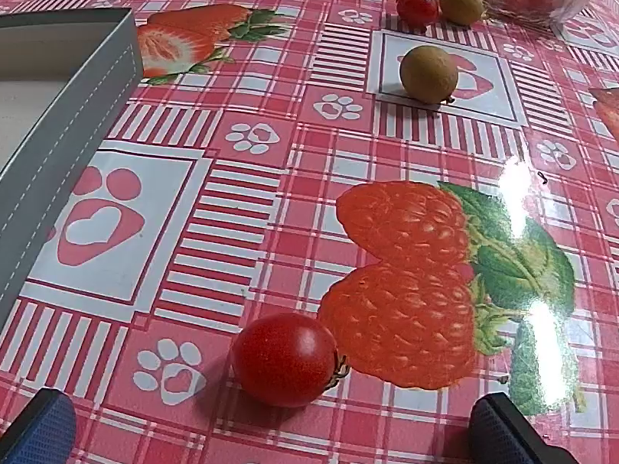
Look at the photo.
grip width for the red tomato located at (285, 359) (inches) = 1
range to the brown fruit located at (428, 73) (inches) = 7
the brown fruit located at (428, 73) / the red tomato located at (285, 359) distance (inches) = 5
